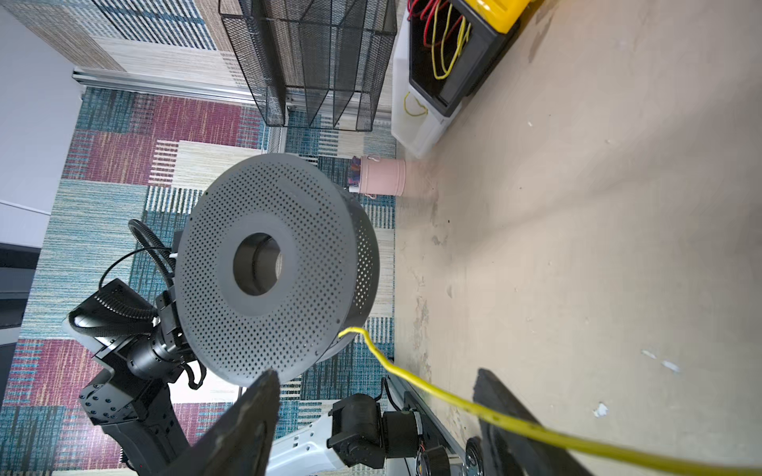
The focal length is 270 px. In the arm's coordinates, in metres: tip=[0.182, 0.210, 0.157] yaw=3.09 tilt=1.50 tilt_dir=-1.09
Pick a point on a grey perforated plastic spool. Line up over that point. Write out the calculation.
Grey perforated plastic spool: pixel (274, 197)
Going straight down, the gripper lands at: (716, 389)
Gap right in the picture ≈ -0.094 m
Gap up in the picture ≈ 0.151 m
Picture right, in the arm's axes = (cos(yaw), sin(yaw)) = (cos(3.09), sin(3.09)) = (-0.999, 0.052)
Picture up, in the arm's axes = (-sin(yaw), cos(yaw)) = (-0.052, -0.999)
Move = gap right × picture right + gap up × picture up = -0.094 × (-0.999, 0.052) + 0.151 × (-0.052, -0.999) = (0.086, -0.156) m
New position = tip + move = (0.182, 0.210) + (0.086, -0.156) = (0.268, 0.054) m
Length of the move = √(0.086² + (-0.156)²) = 0.178 m
Lined up before the move (within 0.02 m)? 0.178 ≥ 0.02, so no
